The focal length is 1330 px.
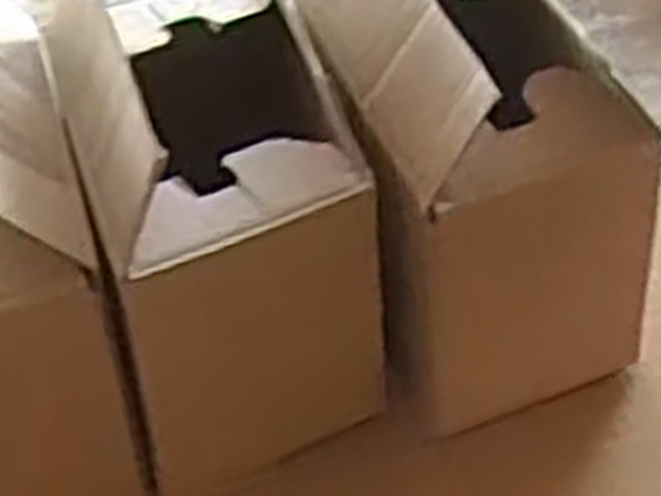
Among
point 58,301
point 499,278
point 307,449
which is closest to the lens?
point 58,301

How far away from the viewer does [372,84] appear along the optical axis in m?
0.679

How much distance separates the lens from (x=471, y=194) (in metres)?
0.635

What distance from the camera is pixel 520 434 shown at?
28.45 inches

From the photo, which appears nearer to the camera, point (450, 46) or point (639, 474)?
point (450, 46)

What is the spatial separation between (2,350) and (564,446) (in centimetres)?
30.4

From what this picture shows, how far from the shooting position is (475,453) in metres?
0.717

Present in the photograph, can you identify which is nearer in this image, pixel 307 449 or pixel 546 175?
pixel 546 175

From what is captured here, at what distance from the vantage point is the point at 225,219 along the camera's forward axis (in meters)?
0.618

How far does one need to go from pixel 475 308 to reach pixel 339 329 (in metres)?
0.071

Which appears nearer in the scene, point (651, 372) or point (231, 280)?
point (231, 280)

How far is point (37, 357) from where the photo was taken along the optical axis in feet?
1.976

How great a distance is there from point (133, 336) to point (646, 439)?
28.1 cm

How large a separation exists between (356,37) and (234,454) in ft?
0.748

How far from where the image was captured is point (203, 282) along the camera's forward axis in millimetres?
615

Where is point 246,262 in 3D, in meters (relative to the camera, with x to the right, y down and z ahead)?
(-0.039, 0.007, 0.621)

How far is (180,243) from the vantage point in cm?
61.0

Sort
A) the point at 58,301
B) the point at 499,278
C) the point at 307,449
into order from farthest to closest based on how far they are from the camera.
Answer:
the point at 307,449, the point at 499,278, the point at 58,301

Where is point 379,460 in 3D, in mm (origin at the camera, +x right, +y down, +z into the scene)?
(27, 116, 721)

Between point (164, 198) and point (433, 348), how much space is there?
0.157m

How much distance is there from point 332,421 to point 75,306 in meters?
0.178

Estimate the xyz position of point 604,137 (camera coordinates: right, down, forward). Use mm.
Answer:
(136, -55, 649)

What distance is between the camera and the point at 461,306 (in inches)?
25.96
